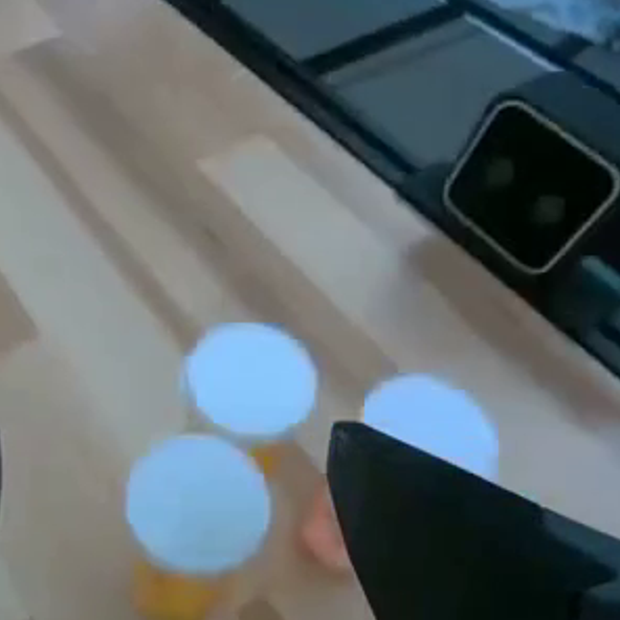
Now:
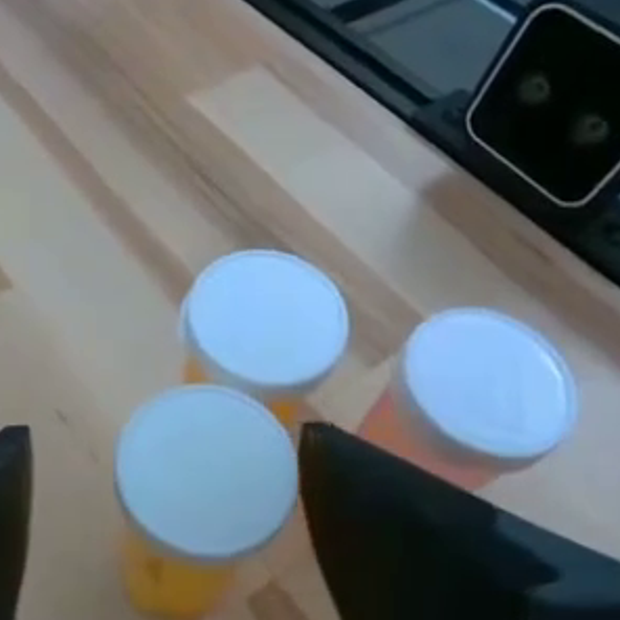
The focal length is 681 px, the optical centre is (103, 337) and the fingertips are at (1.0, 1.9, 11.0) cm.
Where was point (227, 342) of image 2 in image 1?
[216, 399]
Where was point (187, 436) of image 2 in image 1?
[183, 476]
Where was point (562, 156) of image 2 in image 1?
[527, 229]
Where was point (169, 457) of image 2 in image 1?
[168, 489]
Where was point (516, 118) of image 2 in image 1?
[486, 195]
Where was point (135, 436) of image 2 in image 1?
[142, 471]
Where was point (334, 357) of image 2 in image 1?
[303, 413]
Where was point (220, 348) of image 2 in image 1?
[212, 406]
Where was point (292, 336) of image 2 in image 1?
[268, 395]
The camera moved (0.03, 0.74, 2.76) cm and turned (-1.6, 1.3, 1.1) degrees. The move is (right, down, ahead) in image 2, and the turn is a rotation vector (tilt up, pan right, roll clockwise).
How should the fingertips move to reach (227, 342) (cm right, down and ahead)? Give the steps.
Match in image 1: (216, 399)
Lens distortion: small
With the camera's turn undone = (216, 399) rotated by (1.6, -1.3, -1.1) degrees = (201, 378)
Parallax in y = 378 - 342 = 36 px
Pixels from centre = 378 - 337 = 41 px
Depth = (focal length * move down - pixels from centre * move ahead) / parallax = (681 * 0.74 - 41 * 2.76) / 36 = (503.94 - 113.16) / 36 = 390.78 / 36 = 10.9 cm
Right of the camera = (x - centre x) * depth / focal length = (227 - 103) * 10.9 / 681 = 2.0 cm
Down from the camera = (y - centre y) * depth / focal length = (342 - 337) * 10.9 / 681 = 0.1 cm
From the fingertips = (right, down, depth) - fingertips = (2.0, 0.1, 10.9) - (1.0, 1.9, 11.0) = (1.0, -1.8, -0.1) cm
Between the fingers? maybe
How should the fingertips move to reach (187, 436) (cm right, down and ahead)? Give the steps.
Match in image 1: (183, 476)
Lens distortion: small
With the camera's turn undone = (183, 476) rotated by (1.6, -1.3, -1.1) degrees = (169, 455)
Parallax in y = 455 - 436 = 19 px
Pixels from centre = 455 - 337 = 118 px
Depth = (focal length * move down - pixels from centre * move ahead) / parallax = (681 * 0.74 - 118 * 2.76) / 19 = (503.94 - 325.68) / 19 = 178.26 / 19 = 9.4 cm
Right of the camera = (x - centre x) * depth / focal length = (187 - 103) * 9.4 / 681 = 1.2 cm
Down from the camera = (y - centre y) * depth / focal length = (436 - 337) * 9.4 / 681 = 1.4 cm
From the fingertips = (right, down, depth) - fingertips = (1.2, 1.4, 9.4) - (1.0, 1.9, 11.0) = (0.2, -0.5, -1.6) cm
Between the fingers? maybe
